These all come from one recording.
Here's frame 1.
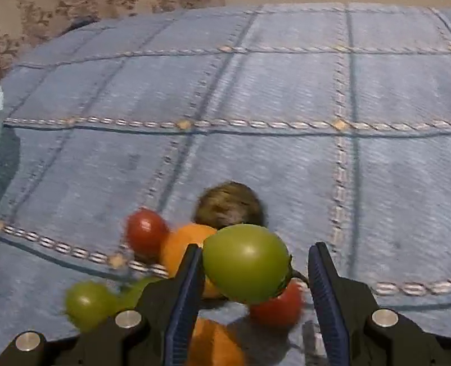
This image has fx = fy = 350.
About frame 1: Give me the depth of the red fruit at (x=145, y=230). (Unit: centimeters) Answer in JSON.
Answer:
{"estimate_cm": 19.3}
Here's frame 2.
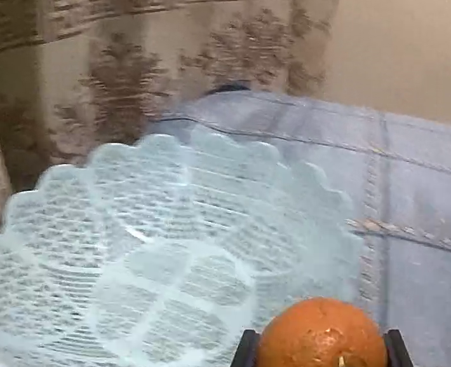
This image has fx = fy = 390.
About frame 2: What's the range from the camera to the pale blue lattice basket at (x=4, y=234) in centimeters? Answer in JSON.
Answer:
{"estimate_cm": 21.6}
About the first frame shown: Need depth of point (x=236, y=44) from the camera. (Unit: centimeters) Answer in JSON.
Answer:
{"estimate_cm": 36.9}
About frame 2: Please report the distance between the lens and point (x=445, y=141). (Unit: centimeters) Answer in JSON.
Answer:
{"estimate_cm": 43.4}
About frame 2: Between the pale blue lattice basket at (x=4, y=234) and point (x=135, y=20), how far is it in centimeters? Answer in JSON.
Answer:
{"estimate_cm": 28.8}
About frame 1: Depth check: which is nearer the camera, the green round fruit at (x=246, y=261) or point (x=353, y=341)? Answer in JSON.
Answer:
{"estimate": "point (x=353, y=341)"}
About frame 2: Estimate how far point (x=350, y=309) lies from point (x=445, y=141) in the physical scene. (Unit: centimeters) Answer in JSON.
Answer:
{"estimate_cm": 42.1}
